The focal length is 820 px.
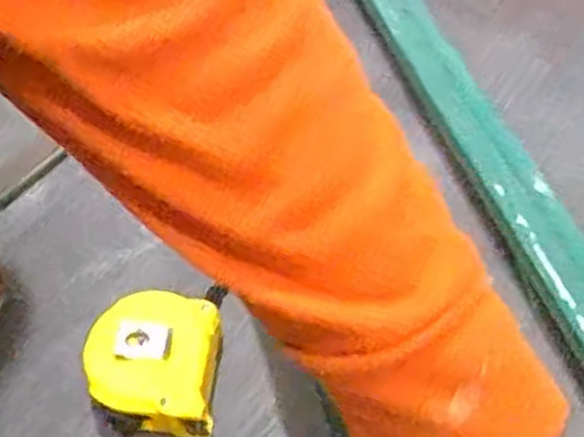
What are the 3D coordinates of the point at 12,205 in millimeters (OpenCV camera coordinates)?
(-201, -9, 595)

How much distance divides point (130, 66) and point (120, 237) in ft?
1.22

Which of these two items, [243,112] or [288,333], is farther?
[288,333]

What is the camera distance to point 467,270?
0.24 m

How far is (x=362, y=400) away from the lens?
261 millimetres

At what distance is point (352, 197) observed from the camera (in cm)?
23.9

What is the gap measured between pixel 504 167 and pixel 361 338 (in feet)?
1.08

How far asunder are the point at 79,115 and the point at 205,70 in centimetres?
4.1

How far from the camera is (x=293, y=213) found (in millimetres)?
233

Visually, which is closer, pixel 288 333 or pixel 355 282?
pixel 355 282

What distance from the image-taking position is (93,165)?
25.7 centimetres

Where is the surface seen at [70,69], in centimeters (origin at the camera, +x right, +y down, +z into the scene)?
(-6.1, -4.1, 22.4)

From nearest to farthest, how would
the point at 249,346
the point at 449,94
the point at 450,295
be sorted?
the point at 450,295, the point at 249,346, the point at 449,94

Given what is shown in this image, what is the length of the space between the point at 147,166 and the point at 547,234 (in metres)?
0.34

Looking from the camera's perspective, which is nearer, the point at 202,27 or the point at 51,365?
the point at 202,27

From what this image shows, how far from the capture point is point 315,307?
241 mm

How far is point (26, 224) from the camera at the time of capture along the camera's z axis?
58.8cm

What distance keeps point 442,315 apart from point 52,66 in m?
0.13

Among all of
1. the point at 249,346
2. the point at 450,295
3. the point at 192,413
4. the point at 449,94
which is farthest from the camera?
the point at 449,94

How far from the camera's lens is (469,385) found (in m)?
0.24

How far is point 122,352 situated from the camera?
1.594 ft

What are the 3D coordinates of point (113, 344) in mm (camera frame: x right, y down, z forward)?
(-104, 74, 486)

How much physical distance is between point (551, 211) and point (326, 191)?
1.066ft
